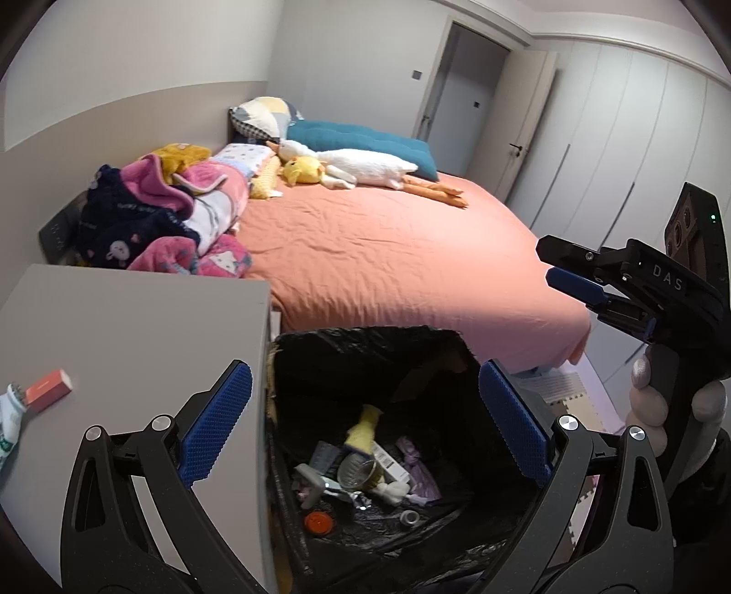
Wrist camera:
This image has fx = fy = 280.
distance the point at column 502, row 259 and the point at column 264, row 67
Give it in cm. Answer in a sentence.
The distance of the point at column 502, row 259 from the point at column 264, row 67 is about 238 centimeters.

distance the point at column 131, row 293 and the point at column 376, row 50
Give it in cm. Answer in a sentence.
The distance of the point at column 131, row 293 from the point at column 376, row 50 is about 288 centimeters.

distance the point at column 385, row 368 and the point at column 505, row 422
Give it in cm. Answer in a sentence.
The distance of the point at column 385, row 368 from the point at column 505, row 422 is about 40 centimeters.

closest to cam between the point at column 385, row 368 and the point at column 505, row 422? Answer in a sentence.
Between the point at column 385, row 368 and the point at column 505, row 422, the one more in the foreground is the point at column 505, row 422.

